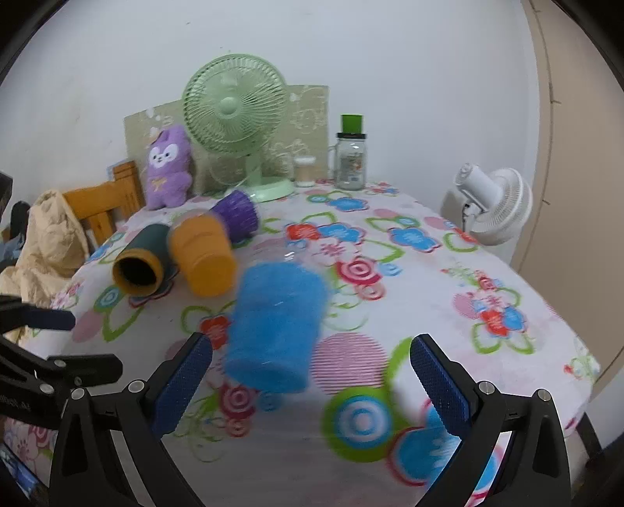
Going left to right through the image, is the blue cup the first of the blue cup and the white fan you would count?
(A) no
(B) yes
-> (B) yes
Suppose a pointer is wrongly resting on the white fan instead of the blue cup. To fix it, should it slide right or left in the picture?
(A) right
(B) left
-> (B) left
